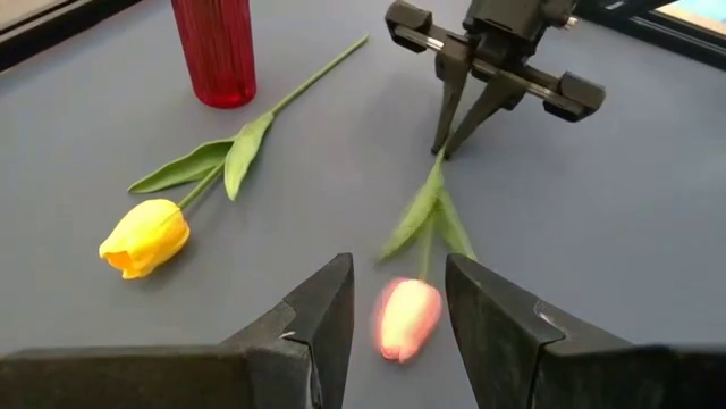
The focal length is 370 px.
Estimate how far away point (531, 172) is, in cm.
33.1
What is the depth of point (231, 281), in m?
0.226
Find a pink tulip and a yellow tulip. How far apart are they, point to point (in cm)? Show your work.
Pink tulip: pixel (410, 301), depth ≈ 21.7 cm
Yellow tulip: pixel (150, 234), depth ≈ 20.1 cm
Offset in the image plane ≈ 15.1 cm
Depth offset = 21.7 - 20.1 = 1.6 cm
Distance = √(offset in the image plane² + depth offset²) = √(15.1² + 1.6²) = 15.2 cm
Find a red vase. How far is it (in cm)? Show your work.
Location: (212, 21)
Opposite edges: (184, 55), (252, 49)
Apparent size = √((252 - 184)² + (55 - 49)²) = 68 px
True size ≈ 5.0 cm
Depth = focal length · true size / apparent size = 370 · 5.0 / 68 = 27.2 cm
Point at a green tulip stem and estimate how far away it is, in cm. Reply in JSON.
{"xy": [356, 46], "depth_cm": 39.2}
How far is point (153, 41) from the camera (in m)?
0.342
